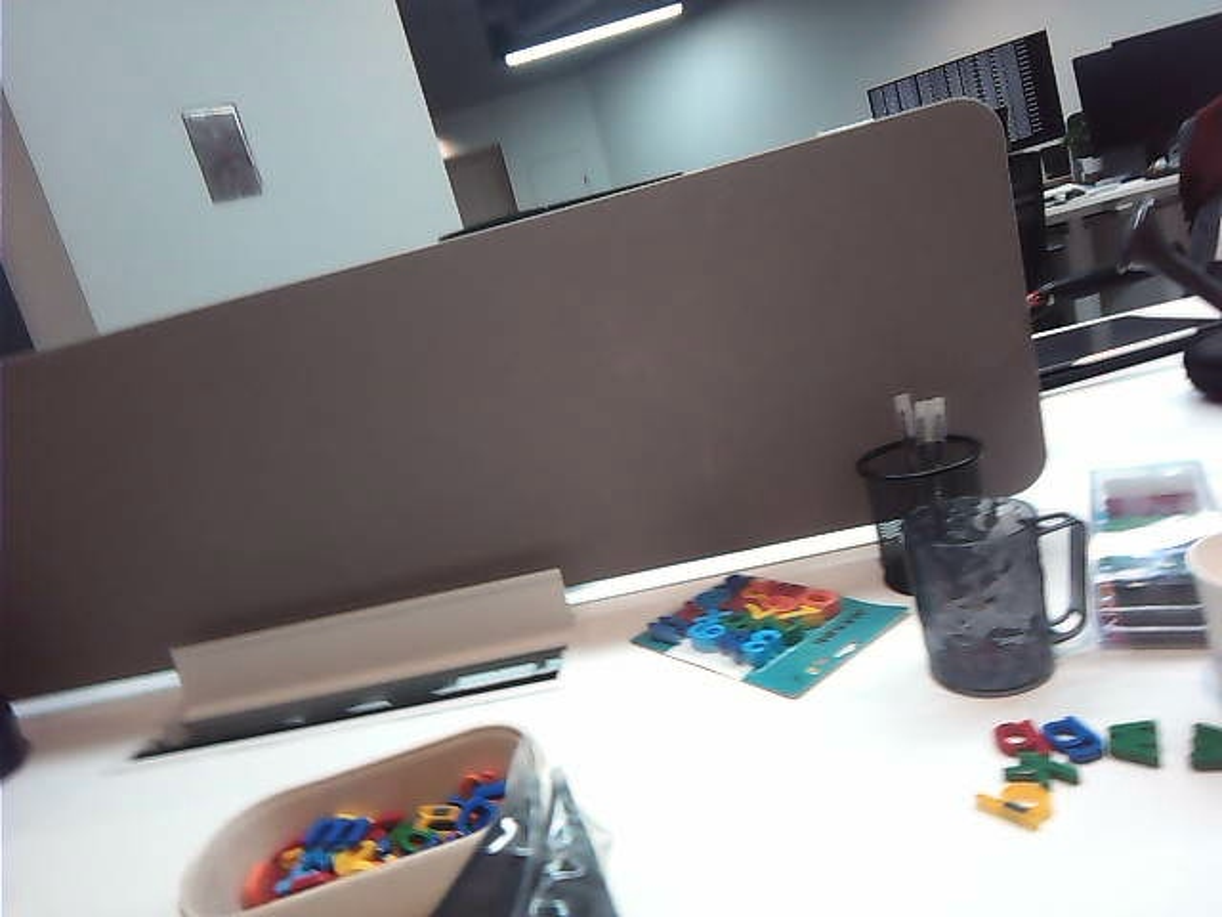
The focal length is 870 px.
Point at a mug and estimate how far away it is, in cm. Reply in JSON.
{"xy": [974, 545], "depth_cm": 48.5}
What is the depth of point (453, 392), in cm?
74.6
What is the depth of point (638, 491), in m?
0.76
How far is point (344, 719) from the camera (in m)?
0.70
